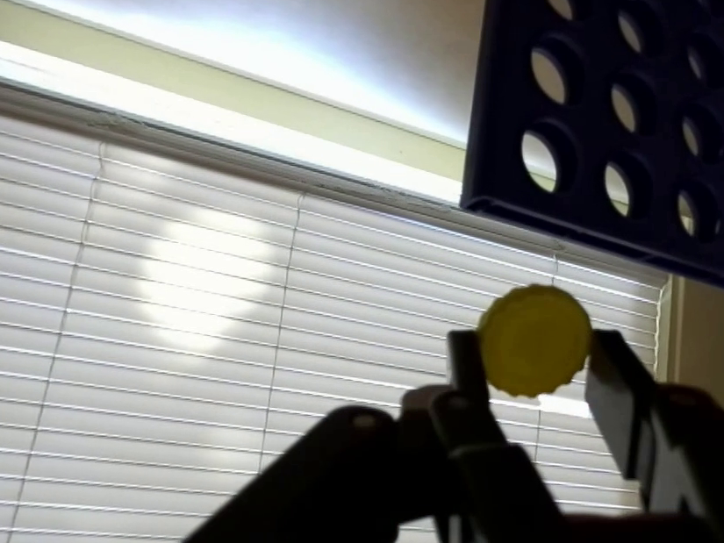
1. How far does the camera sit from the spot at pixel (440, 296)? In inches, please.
28.8 in
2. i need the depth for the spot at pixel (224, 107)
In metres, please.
0.715 m
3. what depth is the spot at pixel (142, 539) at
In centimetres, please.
59.3 cm
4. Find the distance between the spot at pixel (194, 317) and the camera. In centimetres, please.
63.7 cm
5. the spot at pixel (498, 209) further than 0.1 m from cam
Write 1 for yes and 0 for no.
1
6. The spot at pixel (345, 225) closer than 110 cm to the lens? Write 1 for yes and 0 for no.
1
